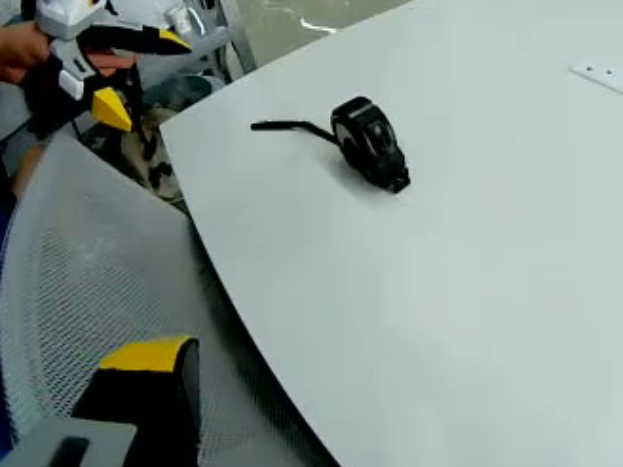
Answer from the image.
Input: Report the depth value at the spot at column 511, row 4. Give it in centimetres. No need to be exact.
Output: ~67 cm
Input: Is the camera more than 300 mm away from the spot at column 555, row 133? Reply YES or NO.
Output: YES
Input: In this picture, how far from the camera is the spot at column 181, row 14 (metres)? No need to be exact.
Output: ~1.16 m
